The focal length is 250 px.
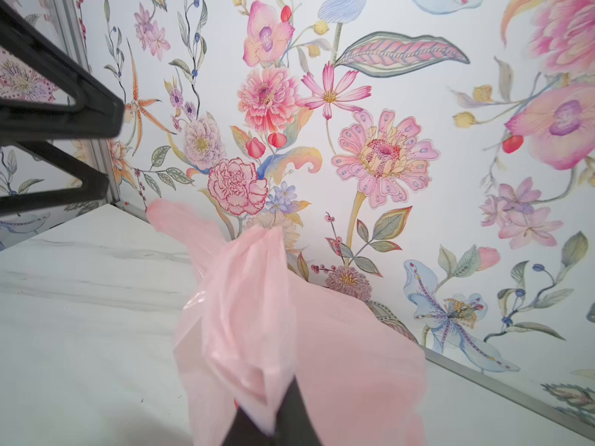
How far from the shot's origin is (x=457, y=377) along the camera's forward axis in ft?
1.512

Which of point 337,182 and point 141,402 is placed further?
point 337,182

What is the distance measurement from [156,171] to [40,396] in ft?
1.530

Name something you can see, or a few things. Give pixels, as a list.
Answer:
- pink plastic bag (260, 328)

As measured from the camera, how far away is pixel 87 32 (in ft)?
1.645

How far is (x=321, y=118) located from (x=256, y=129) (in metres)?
0.130

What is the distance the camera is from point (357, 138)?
16.29 inches

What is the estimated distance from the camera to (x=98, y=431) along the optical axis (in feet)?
0.987

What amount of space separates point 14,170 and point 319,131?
0.695 metres

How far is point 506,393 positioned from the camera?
0.477 m

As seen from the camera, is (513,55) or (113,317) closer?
(513,55)

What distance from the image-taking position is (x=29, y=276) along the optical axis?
443mm

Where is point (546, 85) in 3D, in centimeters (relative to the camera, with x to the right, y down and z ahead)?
(28.1, -14.8, 31.3)

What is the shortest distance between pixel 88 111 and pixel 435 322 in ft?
1.903

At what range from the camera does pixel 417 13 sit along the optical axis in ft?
1.056

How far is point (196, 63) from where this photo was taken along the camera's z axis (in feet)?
1.480

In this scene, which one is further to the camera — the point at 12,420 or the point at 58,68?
the point at 12,420

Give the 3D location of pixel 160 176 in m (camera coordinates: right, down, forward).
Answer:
(-0.364, -0.117, 0.620)
